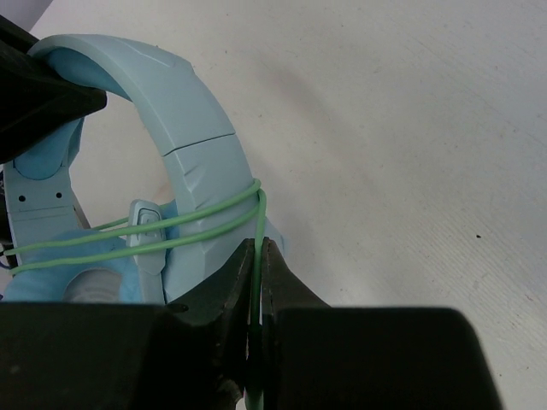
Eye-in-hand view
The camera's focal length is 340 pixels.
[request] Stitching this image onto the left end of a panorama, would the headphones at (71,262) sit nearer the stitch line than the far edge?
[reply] no
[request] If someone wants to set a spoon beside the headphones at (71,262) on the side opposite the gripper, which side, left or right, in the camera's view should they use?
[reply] left
